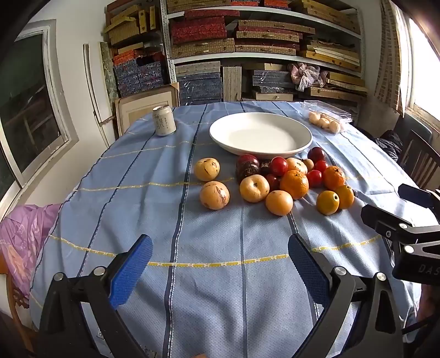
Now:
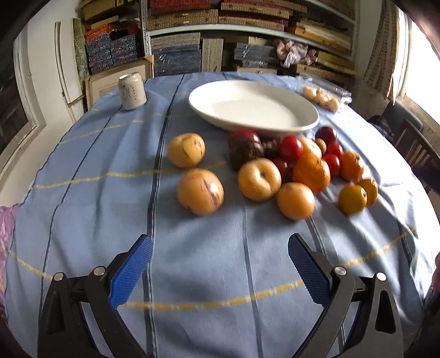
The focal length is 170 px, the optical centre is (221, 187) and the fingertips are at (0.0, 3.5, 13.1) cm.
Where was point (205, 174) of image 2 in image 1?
[217, 184]
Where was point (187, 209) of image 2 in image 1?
[205, 206]
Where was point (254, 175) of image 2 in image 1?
[249, 185]
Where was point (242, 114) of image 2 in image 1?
[249, 142]
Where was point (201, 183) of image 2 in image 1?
[214, 189]
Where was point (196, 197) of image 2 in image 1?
[211, 199]
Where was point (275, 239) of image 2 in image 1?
[262, 227]
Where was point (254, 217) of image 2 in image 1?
[249, 213]
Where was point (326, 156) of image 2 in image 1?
[311, 171]
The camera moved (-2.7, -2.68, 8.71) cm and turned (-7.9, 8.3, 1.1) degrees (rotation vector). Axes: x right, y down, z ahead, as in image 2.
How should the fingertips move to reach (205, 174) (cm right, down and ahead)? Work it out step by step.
Same point in image 1: (217, 184)
Lens distortion: small
Without the rotation = (217, 184) rotated by (7.9, -8.3, -1.1) degrees = (192, 160)
Parallax in y = 160 − 174 = -14 px
Pixels from centre = 160 − 187 = -27 px
Depth = (focal length × move down − pixels from centre × move ahead) ÷ parallax = (170 × (-2.68) − (-27) × 8.71) ÷ (-14) = (-455.6 − (-235.17)) ÷ (-14) = -220.43 ÷ (-14) = 15.7 cm
Right of the camera = (x − centre x) × depth ÷ focal length = (205 − 221) × 15.7 ÷ 170 = -1.5 cm
Down from the camera = (y − centre y) × depth ÷ focal length = (174 − 187) × 15.7 ÷ 170 = -1.2 cm
From the fingertips = (right, down, depth) − fingertips = (-1.5, -1.2, 15.7) − (0.0, 3.5, 13.1) = (-1.5, -4.7, 2.6) cm
Between the fingers? no
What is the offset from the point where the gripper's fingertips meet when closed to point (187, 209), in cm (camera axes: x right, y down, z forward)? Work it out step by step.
Same point in image 1: (205, 206)
Lens distortion: small
Without the rotation = (205, 206) rotated by (7.9, -8.3, -1.1) degrees = (180, 183)
Parallax in y = 183 − 209 = -26 px
Pixels from centre = 183 − 187 = -4 px
Depth = (focal length × move down − pixels from centre × move ahead) ÷ parallax = (170 × (-2.68) − (-4) × 8.71) ÷ (-26) = (-455.6 − (-34.84)) ÷ (-26) = -420.76 ÷ (-26) = 16.2 cm
Right of the camera = (x − centre x) × depth ÷ focal length = (187 − 221) × 16.2 ÷ 170 = -3.2 cm
Down from the camera = (y − centre y) × depth ÷ focal length = (209 − 187) × 16.2 ÷ 170 = 2.1 cm
From the fingertips = (right, down, depth) − fingertips = (-3.2, 2.1, 16.2) − (0.0, 3.5, 13.1) = (-3.2, -1.4, 3.1) cm
Between the fingers? no
